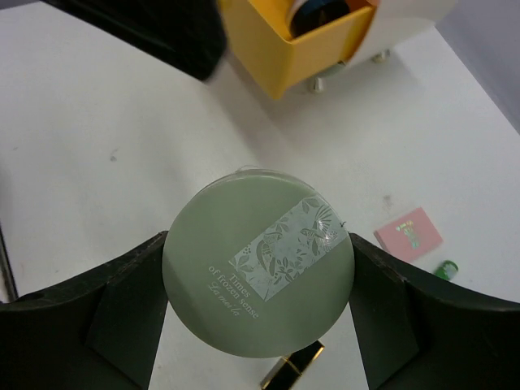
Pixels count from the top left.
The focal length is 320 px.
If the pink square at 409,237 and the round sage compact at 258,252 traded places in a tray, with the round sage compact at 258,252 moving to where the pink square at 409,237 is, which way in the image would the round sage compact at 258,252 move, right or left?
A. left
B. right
B
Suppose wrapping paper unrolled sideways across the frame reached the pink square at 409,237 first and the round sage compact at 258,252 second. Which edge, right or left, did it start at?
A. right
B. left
A
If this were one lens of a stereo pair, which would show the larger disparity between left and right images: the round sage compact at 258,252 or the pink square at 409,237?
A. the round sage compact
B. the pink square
A
